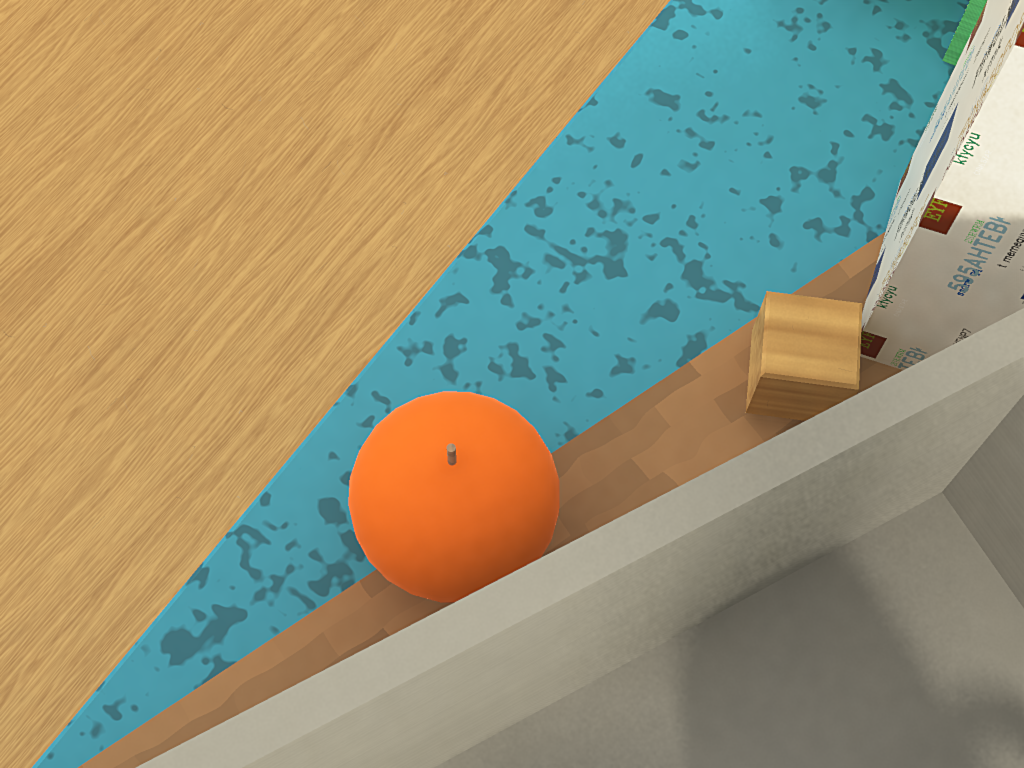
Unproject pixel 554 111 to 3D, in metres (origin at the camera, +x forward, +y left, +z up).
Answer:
(1.622, -0.049, 0.312)

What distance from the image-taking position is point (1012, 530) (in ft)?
1.380

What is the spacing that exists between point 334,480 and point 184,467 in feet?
3.344

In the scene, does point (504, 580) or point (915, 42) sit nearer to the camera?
point (504, 580)

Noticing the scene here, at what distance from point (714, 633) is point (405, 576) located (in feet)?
0.324

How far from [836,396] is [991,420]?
0.061m

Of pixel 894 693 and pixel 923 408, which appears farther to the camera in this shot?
pixel 894 693

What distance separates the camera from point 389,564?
402 mm

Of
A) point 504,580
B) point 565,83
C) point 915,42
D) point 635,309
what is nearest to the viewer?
point 504,580

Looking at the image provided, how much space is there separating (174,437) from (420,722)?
1145 mm

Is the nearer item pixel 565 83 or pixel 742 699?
pixel 742 699

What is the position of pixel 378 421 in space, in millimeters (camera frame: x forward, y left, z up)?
(464, 44, -12)

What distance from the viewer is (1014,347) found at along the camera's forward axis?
0.342 meters

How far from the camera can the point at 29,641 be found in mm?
1359

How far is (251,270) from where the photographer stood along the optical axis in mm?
1531

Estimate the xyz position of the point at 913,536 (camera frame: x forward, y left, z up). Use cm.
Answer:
(44.5, -12.6, -4.8)

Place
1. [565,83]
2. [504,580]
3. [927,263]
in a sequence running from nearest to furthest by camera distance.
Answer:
[504,580], [927,263], [565,83]

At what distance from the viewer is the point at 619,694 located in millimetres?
423

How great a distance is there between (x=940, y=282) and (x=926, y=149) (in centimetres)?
5.2

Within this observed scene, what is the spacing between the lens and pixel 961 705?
1.388 feet

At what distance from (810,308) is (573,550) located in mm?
163

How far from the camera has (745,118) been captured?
516mm

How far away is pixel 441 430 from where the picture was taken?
0.400 meters
